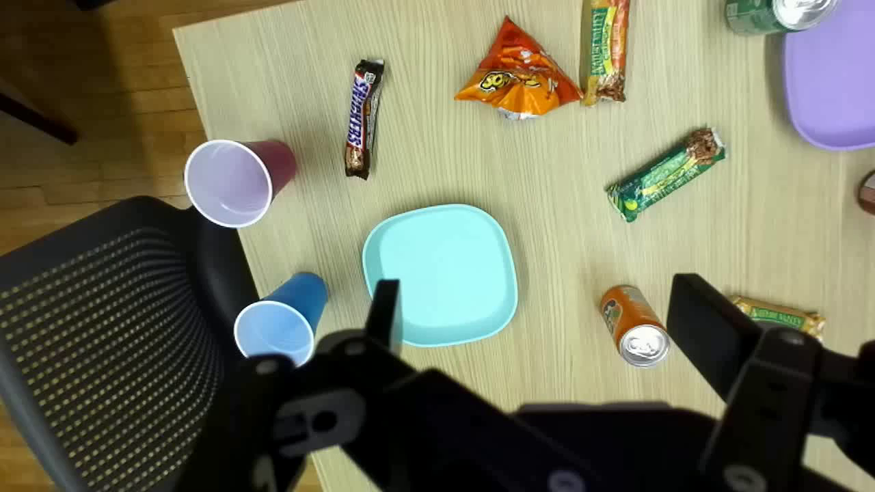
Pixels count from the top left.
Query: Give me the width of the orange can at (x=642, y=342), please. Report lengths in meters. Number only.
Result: 0.054
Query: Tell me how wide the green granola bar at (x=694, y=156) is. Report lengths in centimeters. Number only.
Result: 3.9
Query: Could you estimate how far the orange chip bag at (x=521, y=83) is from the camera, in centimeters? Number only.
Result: 52.1
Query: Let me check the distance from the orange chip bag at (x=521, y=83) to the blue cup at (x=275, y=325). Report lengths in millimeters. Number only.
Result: 391
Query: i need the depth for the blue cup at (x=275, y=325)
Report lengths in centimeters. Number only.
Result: 59.3
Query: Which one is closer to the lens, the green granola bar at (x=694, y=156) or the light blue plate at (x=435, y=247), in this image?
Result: green granola bar
